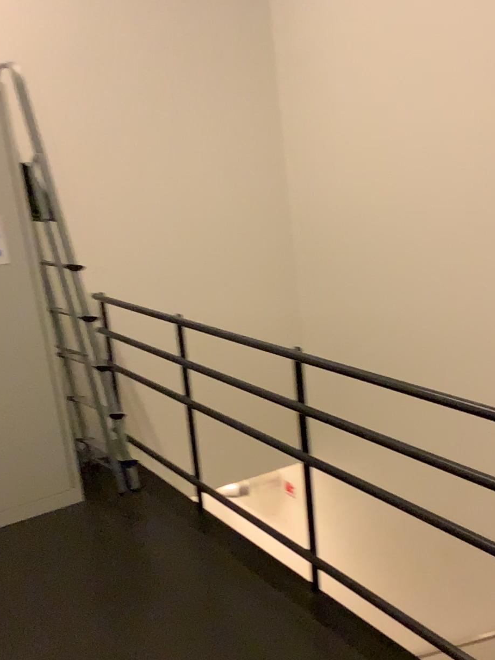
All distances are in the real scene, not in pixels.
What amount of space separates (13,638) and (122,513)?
3.44 feet

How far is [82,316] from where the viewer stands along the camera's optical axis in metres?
3.95

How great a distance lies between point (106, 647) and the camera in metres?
2.78

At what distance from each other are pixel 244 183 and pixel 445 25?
62.8 inches

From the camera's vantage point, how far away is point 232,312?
4960 millimetres

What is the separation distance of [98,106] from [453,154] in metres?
1.82

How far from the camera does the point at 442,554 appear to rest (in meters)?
4.37

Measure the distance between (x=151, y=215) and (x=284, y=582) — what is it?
2.25 m

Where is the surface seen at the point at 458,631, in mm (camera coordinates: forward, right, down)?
(3974, 995, 1424)

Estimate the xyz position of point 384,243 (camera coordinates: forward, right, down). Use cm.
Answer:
(424, 68, -43)

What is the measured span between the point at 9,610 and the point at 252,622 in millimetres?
903

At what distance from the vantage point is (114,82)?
4.41 meters

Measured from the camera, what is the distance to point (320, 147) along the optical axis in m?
4.57

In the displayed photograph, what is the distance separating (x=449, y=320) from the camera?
12.9ft

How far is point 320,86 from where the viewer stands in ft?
14.7

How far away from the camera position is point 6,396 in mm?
3821

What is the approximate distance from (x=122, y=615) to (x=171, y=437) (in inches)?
57.7

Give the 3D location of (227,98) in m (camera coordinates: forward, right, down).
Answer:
(4.74, -0.11, -1.27)
